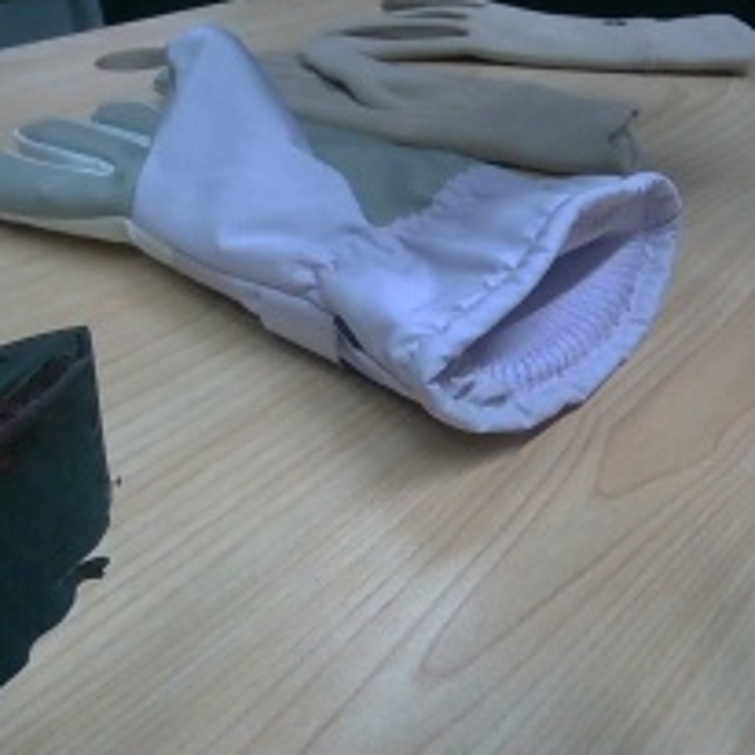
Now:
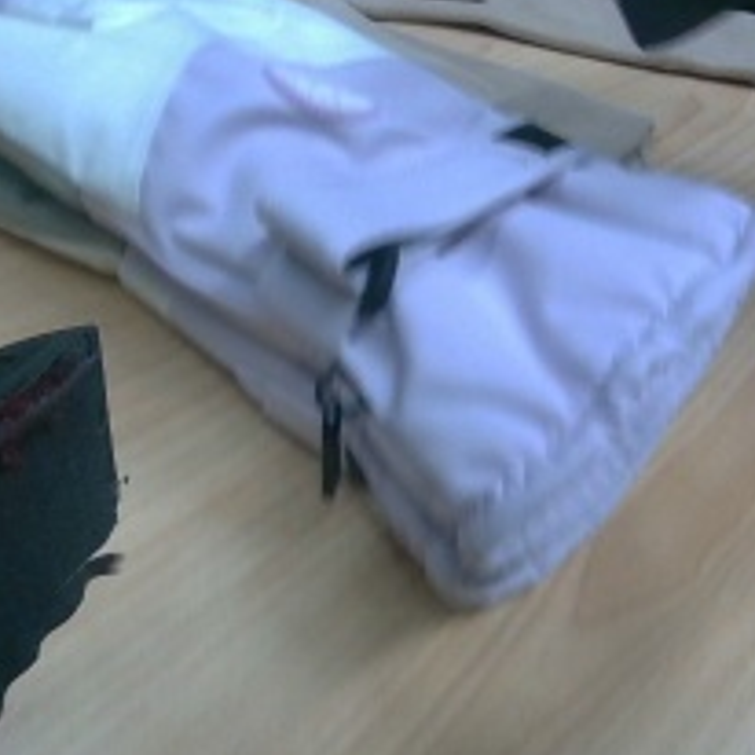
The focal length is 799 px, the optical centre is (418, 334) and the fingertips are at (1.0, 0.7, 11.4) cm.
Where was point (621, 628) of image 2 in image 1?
[645, 494]
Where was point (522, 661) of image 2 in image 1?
[547, 529]
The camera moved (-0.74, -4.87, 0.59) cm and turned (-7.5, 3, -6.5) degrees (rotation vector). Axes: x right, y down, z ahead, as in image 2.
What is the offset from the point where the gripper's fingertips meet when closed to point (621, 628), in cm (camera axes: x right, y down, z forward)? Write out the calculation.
In image 1: (645, 494)
Lens distortion: small
With the camera's turn undone = (645, 494) rotated by (7.5, -3, 6.5) degrees = (584, 408)
Disparity in y = 408 - 628 = -220 px
Pixels from centre = 408 - 334 = 74 px
Depth = (focal length * move down - pixels from centre * move ahead) / disparity = (799 * (-4.87) - 74 * 0.59) / (-220) = (-3891.13 - 43.66) / (-220) = -3934.79 / (-220) = 17.9 cm
Right of the camera = (x - centre x) * depth / focal length = (621 - 418) * 17.9 / 799 = 4.5 cm
Down from the camera = (y - centre y) * depth / focal length = (628 - 334) * 17.9 / 799 = 6.6 cm
Offset = (right, down, depth) - fingertips = (4.5, 6.6, 17.9) - (1.0, 0.7, 11.4) = (3.5, 5.9, 6.5) cm
Would closing now pinch that exact spot? no
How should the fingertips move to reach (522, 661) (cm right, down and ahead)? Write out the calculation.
In image 1: (547, 529)
Lens distortion: small
With the camera's turn undone = (547, 529) rotated by (7.5, -3, 6.5) degrees = (486, 431)
Disparity in y = 431 - 661 = -230 px
Pixels from centre = 431 - 334 = 97 px
Depth = (focal length * move down - pixels from centre * move ahead) / disparity = (799 * (-4.87) - 97 * 0.59) / (-230) = (-3891.13 - 57.23) / (-230) = -3948.36 / (-230) = 17.2 cm
Right of the camera = (x - centre x) * depth / focal length = (522 - 418) * 17.2 / 799 = 2.2 cm
Down from the camera = (y - centre y) * depth / focal length = (661 - 334) * 17.2 / 799 = 7.0 cm
Offset = (right, down, depth) - fingertips = (2.2, 7.0, 17.2) - (1.0, 0.7, 11.4) = (1.2, 6.3, 5.8) cm
Would closing now pinch that exact spot? no
